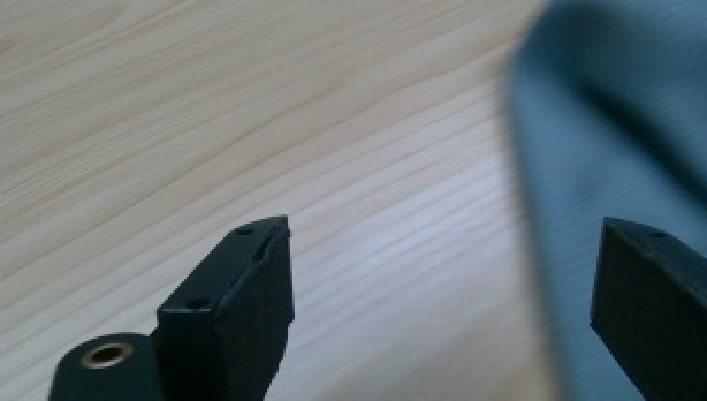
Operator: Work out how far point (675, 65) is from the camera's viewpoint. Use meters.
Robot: 0.150 meters
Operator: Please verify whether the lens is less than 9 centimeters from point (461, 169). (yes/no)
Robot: no
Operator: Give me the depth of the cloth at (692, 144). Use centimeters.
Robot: 15.1 centimeters
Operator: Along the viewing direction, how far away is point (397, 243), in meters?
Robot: 0.147 meters
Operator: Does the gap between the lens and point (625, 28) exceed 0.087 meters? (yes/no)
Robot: yes
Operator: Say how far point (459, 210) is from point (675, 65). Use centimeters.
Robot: 8.2 centimeters
